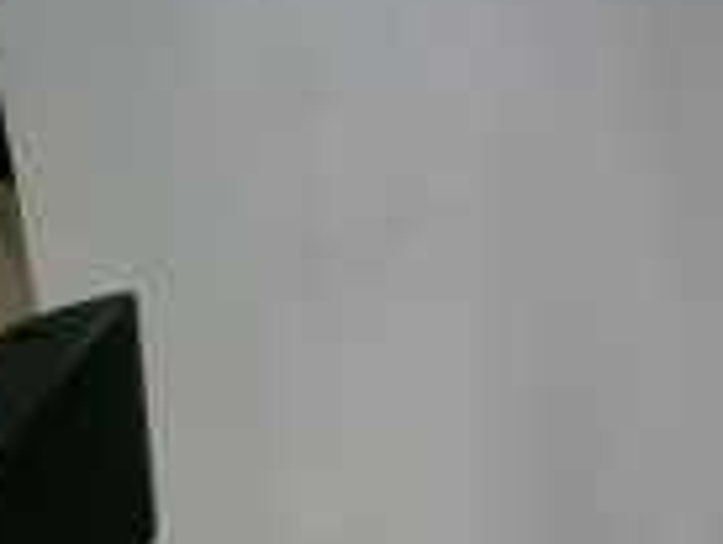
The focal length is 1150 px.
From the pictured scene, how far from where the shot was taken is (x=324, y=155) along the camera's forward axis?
274 mm

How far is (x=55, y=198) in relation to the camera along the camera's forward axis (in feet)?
0.913

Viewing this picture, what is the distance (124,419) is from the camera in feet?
0.323

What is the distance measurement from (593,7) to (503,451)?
0.353ft

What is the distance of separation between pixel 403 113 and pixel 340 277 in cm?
4.2

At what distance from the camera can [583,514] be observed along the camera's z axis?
0.881 feet

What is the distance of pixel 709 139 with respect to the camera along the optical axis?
26.8 centimetres

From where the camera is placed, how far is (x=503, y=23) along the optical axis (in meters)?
0.272

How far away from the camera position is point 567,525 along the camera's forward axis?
26.9cm

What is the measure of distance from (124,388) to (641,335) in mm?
191

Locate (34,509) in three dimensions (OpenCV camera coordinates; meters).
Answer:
(-0.023, 0.017, 0.081)

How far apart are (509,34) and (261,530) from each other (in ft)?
0.432

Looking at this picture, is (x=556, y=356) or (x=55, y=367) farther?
(x=556, y=356)

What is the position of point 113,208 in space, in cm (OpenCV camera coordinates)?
(-5.8, -1.5, 27.7)

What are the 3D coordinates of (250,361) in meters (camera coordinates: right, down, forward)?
(-0.026, 0.021, 0.275)

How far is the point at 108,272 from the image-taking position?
277 millimetres

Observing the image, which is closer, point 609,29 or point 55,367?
point 55,367

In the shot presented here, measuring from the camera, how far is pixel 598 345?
269mm

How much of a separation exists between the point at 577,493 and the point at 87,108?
0.485 ft

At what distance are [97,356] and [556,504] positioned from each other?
0.638 ft

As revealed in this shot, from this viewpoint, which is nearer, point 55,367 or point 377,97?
point 55,367
